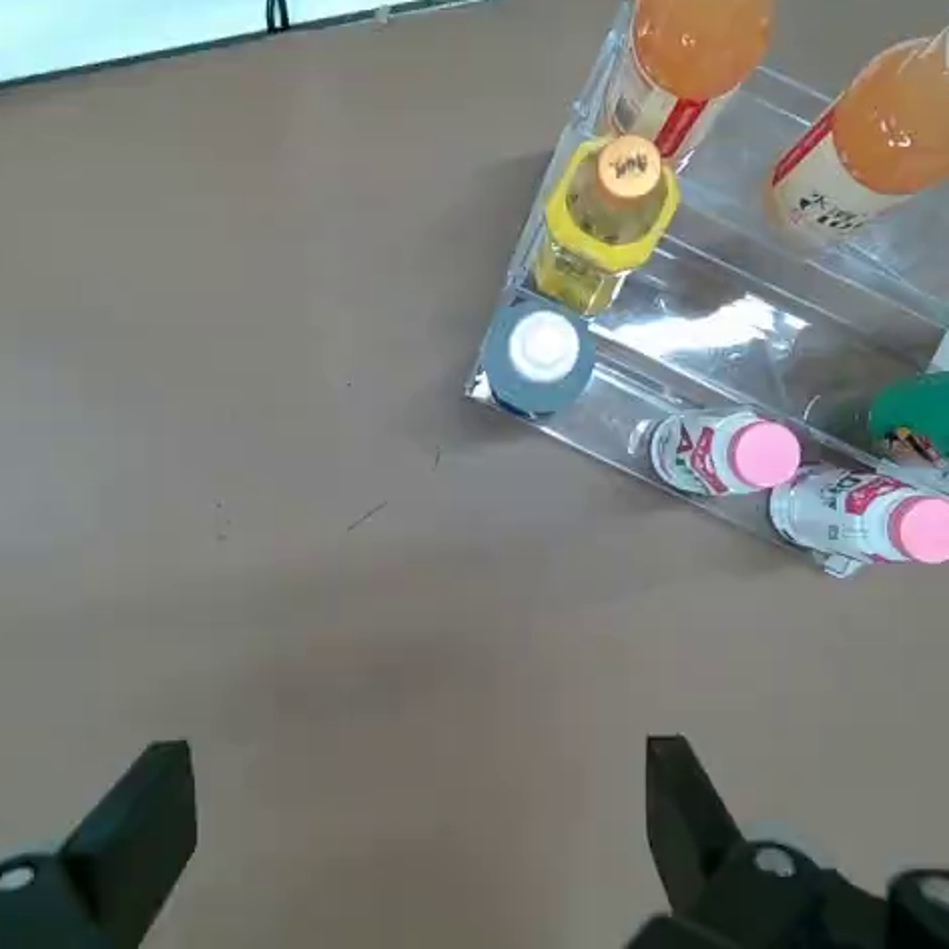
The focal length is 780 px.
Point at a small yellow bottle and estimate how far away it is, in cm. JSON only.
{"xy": [612, 205], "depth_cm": 35.7}
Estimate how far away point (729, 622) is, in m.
0.66
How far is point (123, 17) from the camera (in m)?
0.65
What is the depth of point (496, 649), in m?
0.67
